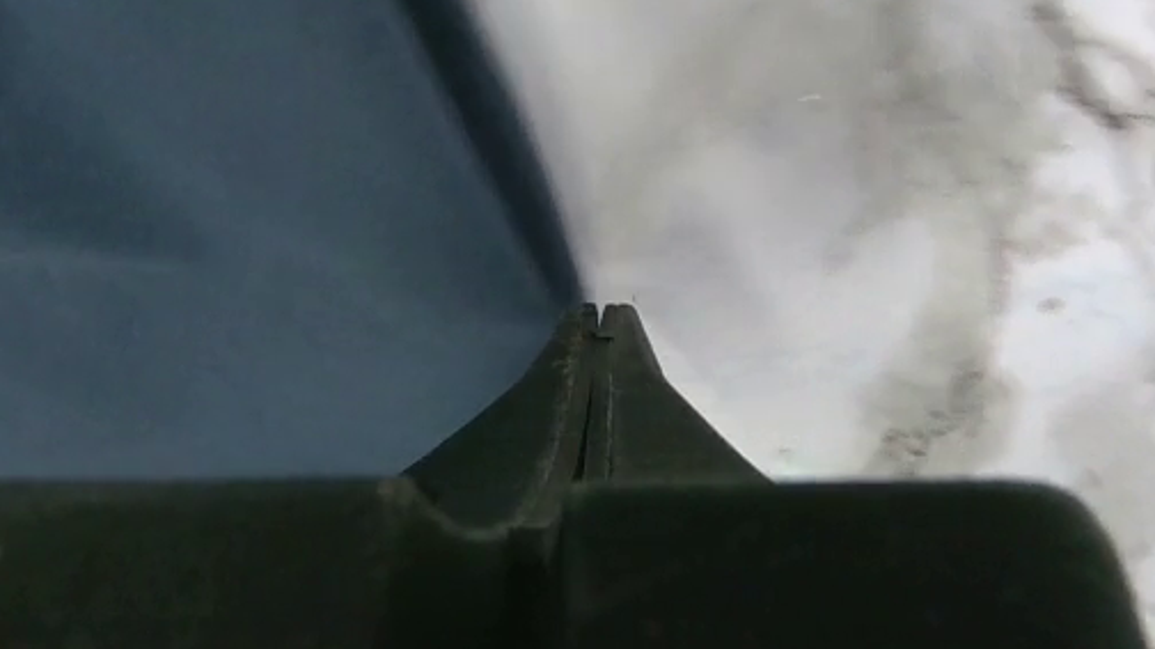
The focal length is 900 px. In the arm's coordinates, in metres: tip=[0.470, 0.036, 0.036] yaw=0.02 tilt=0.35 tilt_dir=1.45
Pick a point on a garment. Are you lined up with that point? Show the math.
Garment: at (216, 239)
Where the gripper would land: (599, 265)
Offset right in the image ≈ -0.068 m
Offset up in the image ≈ 0.007 m
Image right, in the arm's axes = (cos(yaw), sin(yaw)) = (cos(0.02), sin(0.02)) = (1.000, 0.020)
Image up, in the arm's axes = (-sin(yaw), cos(yaw)) = (-0.020, 1.000)
Move = offset right * image right + offset up * image up = -0.068 * (1.000, 0.020) + 0.007 * (-0.020, 1.000) = (-0.068, 0.006) m
Target = tip + move = (0.470, 0.036) + (-0.068, 0.006) = (0.402, 0.042) m
Length of the move = sqrt((-0.068)^2 + 0.006^2) = 0.068 m
Lined up (within 0.02 m)? 0.068 >= 0.02, so no
